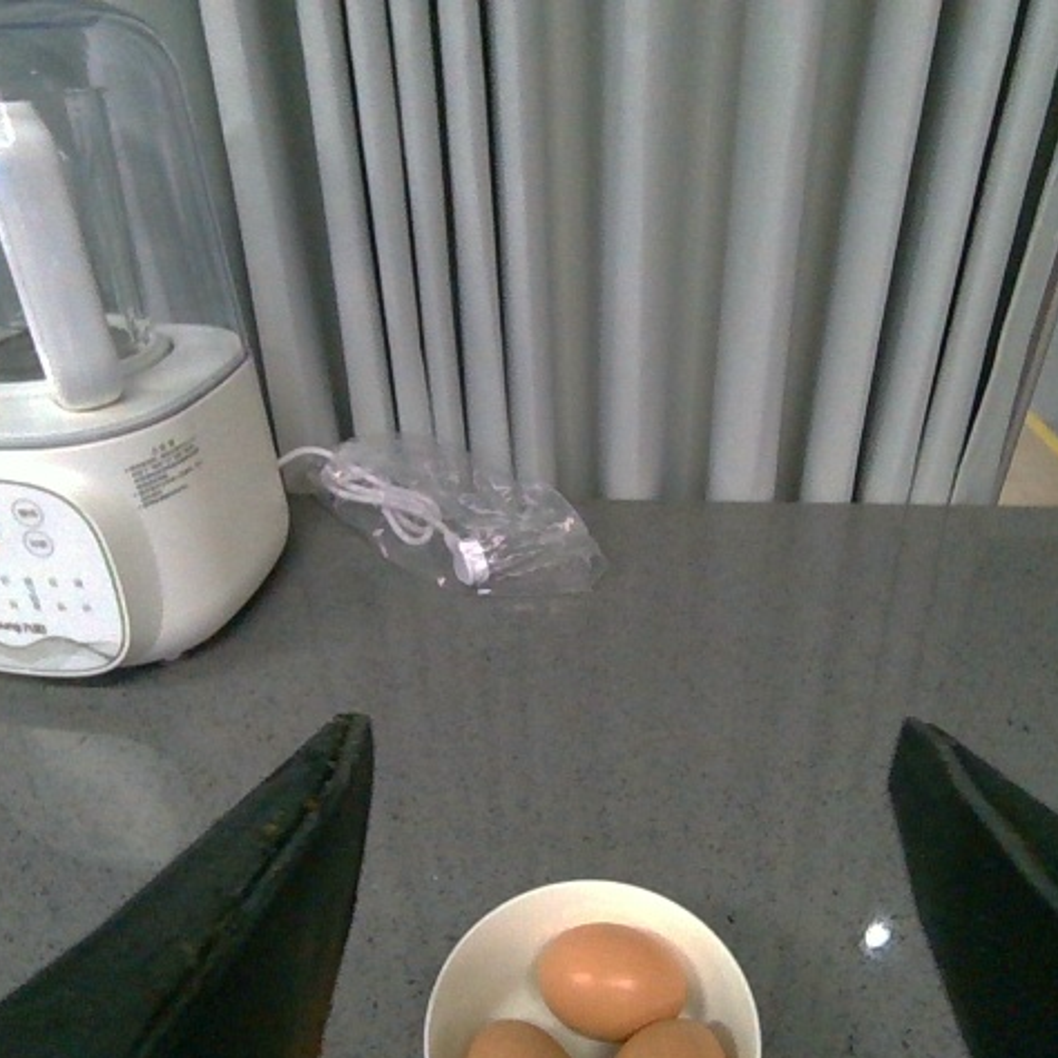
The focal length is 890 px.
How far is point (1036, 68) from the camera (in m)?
0.543
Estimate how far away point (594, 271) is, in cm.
67.5
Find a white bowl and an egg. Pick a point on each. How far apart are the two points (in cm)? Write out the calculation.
White bowl: pixel (487, 976), depth ≈ 33.9 cm
Egg: pixel (612, 980), depth ≈ 32.9 cm
Offset across the image ≈ 4.7 cm
Depth offset = 33.9 − 32.9 = 1.0 cm
Total distance = √(offset across the image² + depth offset²) = √(4.7² + 1.0²) = 4.8 cm
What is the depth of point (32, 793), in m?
0.470
